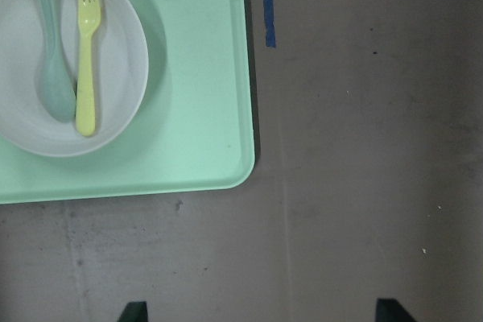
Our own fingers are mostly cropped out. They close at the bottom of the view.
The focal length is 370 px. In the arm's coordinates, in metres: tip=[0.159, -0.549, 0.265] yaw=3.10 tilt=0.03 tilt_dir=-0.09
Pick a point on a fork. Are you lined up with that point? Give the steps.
Fork: at (89, 7)
Where the gripper would land: (250, 203)
Gap right in the image ≈ -0.160 m
Gap up in the image ≈ 0.210 m
Image right, in the arm's axes = (cos(yaw), sin(yaw)) = (cos(3.10), sin(3.10)) = (-0.999, 0.042)
Image up, in the arm's axes = (-sin(yaw), cos(yaw)) = (-0.042, -0.999)
Move = gap right · image right + gap up · image up = -0.160 · (-0.999, 0.042) + 0.210 · (-0.042, -0.999) = (0.151, -0.217) m
Target = tip + move = (0.159, -0.549) + (0.151, -0.217) = (0.310, -0.766) m
Distance to move = √(0.151² + (-0.217)²) = 0.264 m
Lined up (within 0.02 m)? 0.264 ≥ 0.02, so no
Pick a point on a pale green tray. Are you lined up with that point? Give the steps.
Pale green tray: at (187, 140)
Where the gripper would land: (250, 203)
Gap right in the image ≈ -0.067 m
Gap up in the image ≈ 0.072 m
Image right, in the arm's axes = (cos(yaw), sin(yaw)) = (cos(3.10), sin(3.10)) = (-0.999, 0.042)
Image up, in the arm's axes = (-sin(yaw), cos(yaw)) = (-0.042, -0.999)
Move = gap right · image right + gap up · image up = -0.067 · (-0.999, 0.042) + 0.072 · (-0.042, -0.999) = (0.064, -0.075) m
Target = tip + move = (0.159, -0.549) + (0.064, -0.075) = (0.223, -0.624) m
Distance to move = √(0.064² + (-0.075)²) = 0.099 m
Lined up (within 0.02 m)? 0.099 ≥ 0.02, so no
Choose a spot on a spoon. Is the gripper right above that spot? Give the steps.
Spoon: at (55, 92)
Where the gripper would land: (250, 203)
Gap right in the image ≈ -0.208 m
Gap up in the image ≈ 0.128 m
Image right, in the arm's axes = (cos(yaw), sin(yaw)) = (cos(3.10), sin(3.10)) = (-0.999, 0.042)
Image up, in the arm's axes = (-sin(yaw), cos(yaw)) = (-0.042, -0.999)
Move = gap right · image right + gap up · image up = -0.208 · (-0.999, 0.042) + 0.128 · (-0.042, -0.999) = (0.202, -0.137) m
Target = tip + move = (0.159, -0.549) + (0.202, -0.137) = (0.361, -0.686) m
Distance to move = √(0.202² + (-0.137)²) = 0.244 m
Lined up (within 0.02 m)? 0.244 ≥ 0.02, so no
